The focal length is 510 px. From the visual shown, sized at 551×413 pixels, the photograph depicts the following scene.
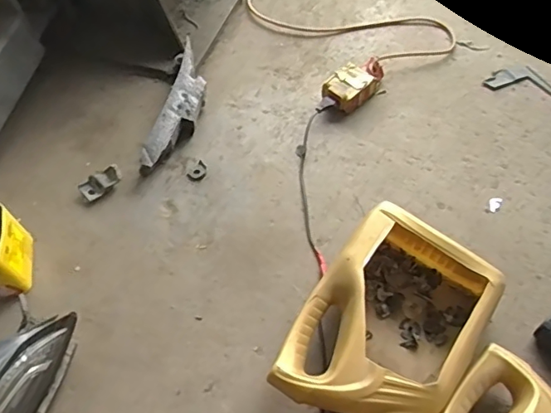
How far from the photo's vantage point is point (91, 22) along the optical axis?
3.633 feet

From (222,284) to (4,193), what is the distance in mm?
418

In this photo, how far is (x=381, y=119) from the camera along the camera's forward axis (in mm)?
954

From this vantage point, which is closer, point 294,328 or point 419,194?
point 294,328

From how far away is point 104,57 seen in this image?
106.5cm

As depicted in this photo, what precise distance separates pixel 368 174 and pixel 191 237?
1.045 feet

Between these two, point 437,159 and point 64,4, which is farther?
point 64,4

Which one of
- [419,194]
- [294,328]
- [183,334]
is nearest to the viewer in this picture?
[294,328]

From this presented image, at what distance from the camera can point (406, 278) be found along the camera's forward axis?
75.6 centimetres

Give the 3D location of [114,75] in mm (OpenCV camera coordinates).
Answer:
(-322, -264, 1042)

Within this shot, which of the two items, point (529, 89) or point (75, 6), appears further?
point (75, 6)

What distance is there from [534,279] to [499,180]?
0.185 meters

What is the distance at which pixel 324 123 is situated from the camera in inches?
37.70

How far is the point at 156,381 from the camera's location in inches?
28.10

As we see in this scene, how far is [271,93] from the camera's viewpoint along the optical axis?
1003 mm

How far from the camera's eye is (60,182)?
90.9 cm

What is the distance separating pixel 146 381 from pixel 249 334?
6.04 inches

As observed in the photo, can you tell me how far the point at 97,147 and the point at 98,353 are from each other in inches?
15.22

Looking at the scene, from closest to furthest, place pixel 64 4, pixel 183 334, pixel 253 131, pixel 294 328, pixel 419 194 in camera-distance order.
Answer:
pixel 294 328
pixel 183 334
pixel 419 194
pixel 253 131
pixel 64 4

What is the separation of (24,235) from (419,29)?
858 millimetres

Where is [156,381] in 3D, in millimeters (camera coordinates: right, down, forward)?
(-164, 242, 714)

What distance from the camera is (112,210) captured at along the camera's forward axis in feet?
2.877

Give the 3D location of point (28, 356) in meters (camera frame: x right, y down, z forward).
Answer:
(-0.305, 0.185, 0.646)
